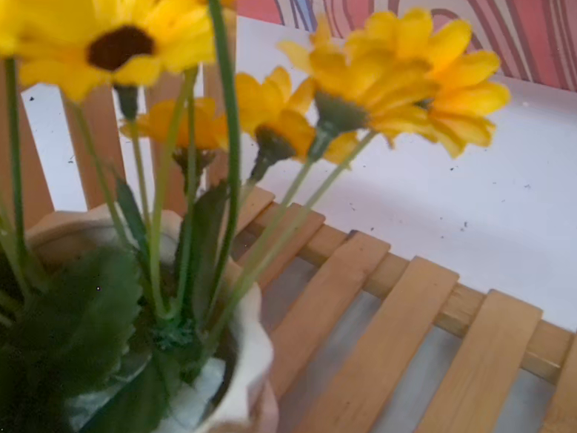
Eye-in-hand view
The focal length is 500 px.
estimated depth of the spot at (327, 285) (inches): 9.8
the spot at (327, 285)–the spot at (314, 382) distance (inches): 1.8
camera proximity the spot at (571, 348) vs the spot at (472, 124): spot at (472, 124)
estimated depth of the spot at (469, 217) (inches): 12.4
